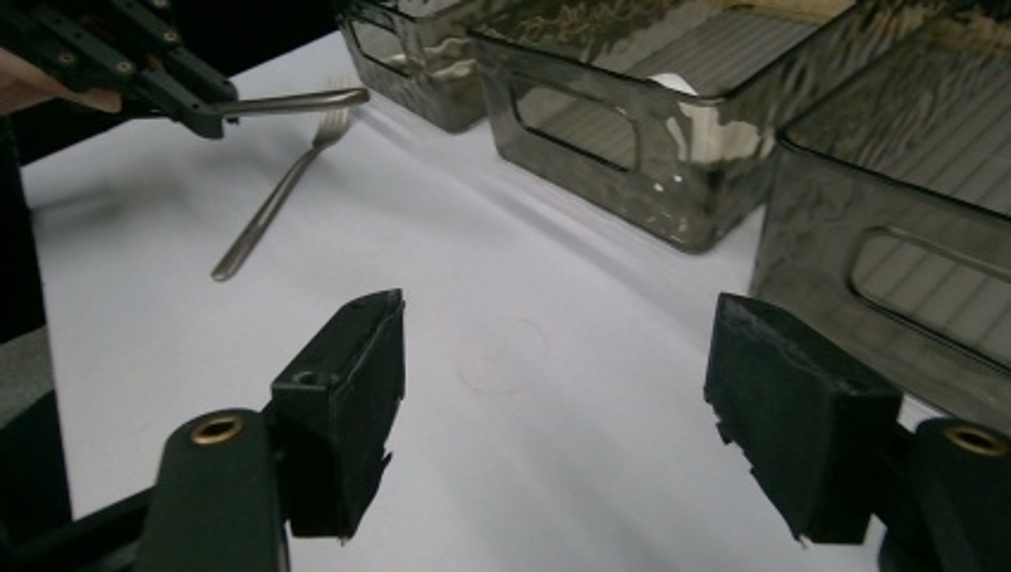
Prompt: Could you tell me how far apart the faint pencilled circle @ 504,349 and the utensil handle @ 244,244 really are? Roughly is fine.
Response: 0.18 m

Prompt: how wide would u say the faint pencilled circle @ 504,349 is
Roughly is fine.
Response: 0.04 m

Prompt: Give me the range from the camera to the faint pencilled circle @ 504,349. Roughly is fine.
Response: 0.22 m

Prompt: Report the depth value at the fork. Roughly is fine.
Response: 0.39 m

